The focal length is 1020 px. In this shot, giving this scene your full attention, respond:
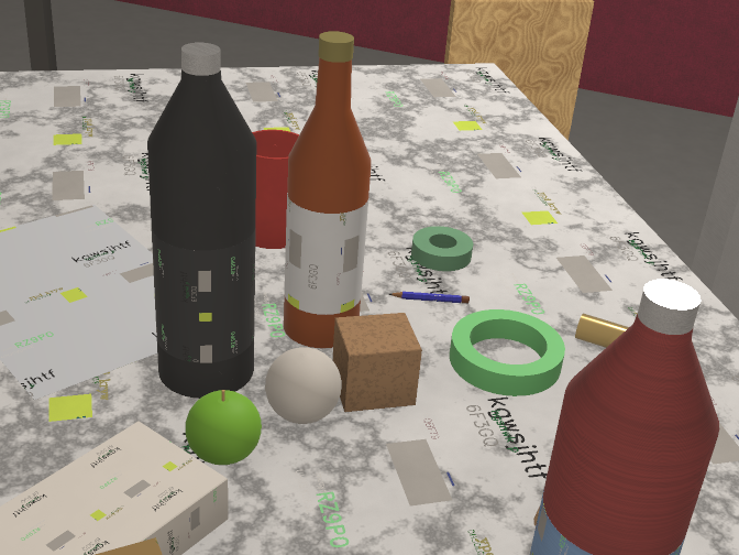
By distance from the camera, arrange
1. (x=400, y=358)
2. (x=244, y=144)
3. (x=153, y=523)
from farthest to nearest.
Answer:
(x=400, y=358) > (x=244, y=144) > (x=153, y=523)

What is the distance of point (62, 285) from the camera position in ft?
3.491

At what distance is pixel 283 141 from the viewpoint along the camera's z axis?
3.825ft

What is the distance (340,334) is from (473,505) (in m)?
0.195

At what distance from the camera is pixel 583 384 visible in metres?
0.572

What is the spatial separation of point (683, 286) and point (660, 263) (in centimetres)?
66.8

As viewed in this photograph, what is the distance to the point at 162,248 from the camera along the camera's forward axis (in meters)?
0.857

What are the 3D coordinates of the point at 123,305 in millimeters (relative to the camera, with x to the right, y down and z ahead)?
(-249, 28, 1041)

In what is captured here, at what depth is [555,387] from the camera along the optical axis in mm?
976

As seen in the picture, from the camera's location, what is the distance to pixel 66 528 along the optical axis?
2.383 feet

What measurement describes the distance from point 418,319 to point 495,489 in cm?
25.1

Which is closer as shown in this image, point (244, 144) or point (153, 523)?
point (153, 523)

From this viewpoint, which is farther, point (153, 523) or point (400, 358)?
point (400, 358)

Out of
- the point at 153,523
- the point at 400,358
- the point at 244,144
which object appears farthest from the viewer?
the point at 400,358

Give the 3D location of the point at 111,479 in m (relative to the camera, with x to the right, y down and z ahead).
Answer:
(-0.193, 0.151, 0.770)

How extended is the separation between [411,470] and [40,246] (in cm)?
51.5

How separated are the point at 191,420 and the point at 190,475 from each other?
63mm

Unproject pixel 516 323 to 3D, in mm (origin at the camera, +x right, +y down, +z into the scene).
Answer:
(148, 46, 1025)

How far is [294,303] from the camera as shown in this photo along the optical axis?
3.241 feet

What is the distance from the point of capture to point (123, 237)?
45.49 inches

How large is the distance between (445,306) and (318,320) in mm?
162

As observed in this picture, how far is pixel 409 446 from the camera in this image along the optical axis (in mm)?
889
